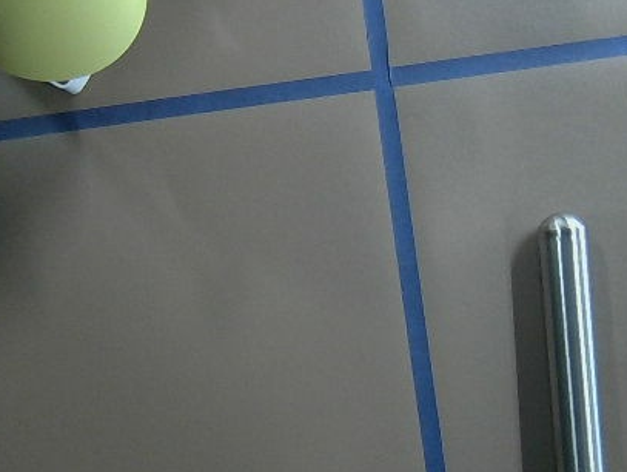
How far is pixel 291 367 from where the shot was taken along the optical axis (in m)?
0.359

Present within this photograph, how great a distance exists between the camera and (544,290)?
345 millimetres

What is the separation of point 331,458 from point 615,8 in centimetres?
26.6

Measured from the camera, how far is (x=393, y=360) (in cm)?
35.6

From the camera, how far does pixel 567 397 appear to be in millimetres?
337

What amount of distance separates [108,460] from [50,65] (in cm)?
19.7

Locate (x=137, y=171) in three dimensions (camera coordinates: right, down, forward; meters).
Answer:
(-0.087, -0.032, 0.365)

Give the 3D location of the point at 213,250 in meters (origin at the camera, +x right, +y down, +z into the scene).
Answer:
(-0.050, 0.007, 0.362)

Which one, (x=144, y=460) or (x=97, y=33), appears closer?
(x=97, y=33)

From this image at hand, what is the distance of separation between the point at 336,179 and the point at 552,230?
108 mm

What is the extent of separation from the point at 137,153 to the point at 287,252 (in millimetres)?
89

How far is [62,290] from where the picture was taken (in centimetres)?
36.5

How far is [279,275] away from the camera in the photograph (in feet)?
1.182

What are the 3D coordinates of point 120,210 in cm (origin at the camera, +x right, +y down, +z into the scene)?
(-9.6, -1.2, 36.5)

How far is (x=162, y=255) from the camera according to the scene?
14.31 inches

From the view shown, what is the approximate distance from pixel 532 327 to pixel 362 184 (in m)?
0.111

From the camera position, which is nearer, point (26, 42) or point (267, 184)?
point (26, 42)

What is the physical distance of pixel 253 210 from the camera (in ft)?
1.187

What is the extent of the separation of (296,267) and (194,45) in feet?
0.398

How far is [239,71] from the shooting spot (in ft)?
1.195

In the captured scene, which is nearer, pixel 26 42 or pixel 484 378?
pixel 26 42
